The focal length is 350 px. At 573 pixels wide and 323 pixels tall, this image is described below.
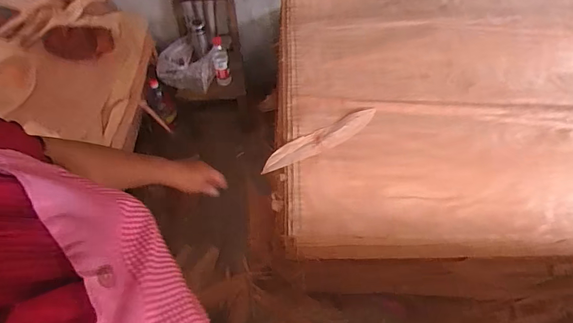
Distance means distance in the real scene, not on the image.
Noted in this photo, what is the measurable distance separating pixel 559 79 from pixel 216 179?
1339 millimetres

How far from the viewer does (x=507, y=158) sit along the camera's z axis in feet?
3.755

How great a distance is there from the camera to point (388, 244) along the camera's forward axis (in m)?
1.063

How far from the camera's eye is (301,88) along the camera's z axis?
1302mm

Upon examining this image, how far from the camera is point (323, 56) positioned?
141.1 cm

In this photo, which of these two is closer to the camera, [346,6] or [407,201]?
[407,201]

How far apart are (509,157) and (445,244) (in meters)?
0.370

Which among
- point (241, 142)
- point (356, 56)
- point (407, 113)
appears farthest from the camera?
point (241, 142)

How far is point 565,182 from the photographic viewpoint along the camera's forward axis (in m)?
1.095

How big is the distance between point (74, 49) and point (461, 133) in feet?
5.107

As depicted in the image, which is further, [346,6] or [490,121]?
[346,6]

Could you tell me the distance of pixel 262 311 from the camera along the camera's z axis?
1.348m

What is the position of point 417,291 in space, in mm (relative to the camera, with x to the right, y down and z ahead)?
(473, 468, 1271)

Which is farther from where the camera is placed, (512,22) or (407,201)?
(512,22)

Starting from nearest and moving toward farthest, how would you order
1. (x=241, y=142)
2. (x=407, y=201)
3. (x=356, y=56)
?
(x=407, y=201) → (x=356, y=56) → (x=241, y=142)

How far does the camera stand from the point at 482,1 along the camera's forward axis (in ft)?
5.453

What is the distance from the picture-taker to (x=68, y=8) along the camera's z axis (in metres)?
1.514

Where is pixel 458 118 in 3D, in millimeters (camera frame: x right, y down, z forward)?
(595, -149, 1217)

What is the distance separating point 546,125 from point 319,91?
77.8 cm

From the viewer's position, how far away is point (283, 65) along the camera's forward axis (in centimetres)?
139.2

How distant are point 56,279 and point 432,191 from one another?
1.065 meters

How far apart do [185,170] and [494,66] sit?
4.083ft

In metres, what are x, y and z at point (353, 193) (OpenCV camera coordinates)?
(0.210, 0.099, 1.103)
